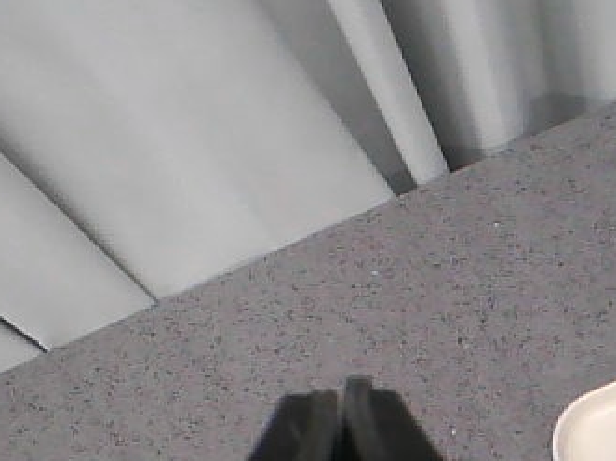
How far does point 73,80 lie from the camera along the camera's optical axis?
0.541 meters

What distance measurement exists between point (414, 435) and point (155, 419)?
0.528m

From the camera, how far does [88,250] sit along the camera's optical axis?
62.2 cm

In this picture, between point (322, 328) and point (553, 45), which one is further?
point (553, 45)

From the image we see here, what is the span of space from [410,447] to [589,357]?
17.91 inches

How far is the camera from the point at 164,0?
507 millimetres

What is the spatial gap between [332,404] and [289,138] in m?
0.491

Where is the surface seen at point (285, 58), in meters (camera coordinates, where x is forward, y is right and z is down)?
(0.564, -0.014, -0.106)

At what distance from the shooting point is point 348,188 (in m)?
0.644

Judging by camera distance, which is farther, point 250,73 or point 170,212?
point 170,212

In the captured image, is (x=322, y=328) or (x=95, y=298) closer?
(x=322, y=328)

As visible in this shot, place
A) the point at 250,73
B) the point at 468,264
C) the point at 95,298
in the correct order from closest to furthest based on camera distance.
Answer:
the point at 250,73
the point at 468,264
the point at 95,298

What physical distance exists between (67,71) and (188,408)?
229 millimetres

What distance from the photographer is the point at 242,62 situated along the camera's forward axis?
0.548m

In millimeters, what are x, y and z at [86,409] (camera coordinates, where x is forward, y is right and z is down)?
(634, -152, 124)

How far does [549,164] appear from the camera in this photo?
24.78 inches

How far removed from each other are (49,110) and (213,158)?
0.105m

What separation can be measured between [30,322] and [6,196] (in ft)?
0.402

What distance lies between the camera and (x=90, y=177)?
59.3 centimetres

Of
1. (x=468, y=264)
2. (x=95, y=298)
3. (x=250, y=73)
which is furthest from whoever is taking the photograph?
(x=95, y=298)

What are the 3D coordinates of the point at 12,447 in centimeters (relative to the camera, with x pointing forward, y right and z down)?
(63.7, -20.3, 14.9)

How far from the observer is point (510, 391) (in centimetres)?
53.2

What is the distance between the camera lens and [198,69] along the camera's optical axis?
1.784ft
